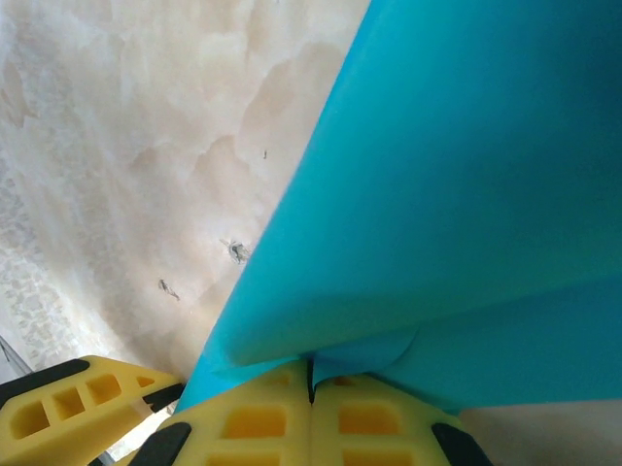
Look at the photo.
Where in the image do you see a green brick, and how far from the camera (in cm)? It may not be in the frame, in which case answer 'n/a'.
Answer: n/a
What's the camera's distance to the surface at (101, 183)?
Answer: 14.8 centimeters
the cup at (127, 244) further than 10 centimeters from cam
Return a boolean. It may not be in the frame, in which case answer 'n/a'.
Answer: n/a
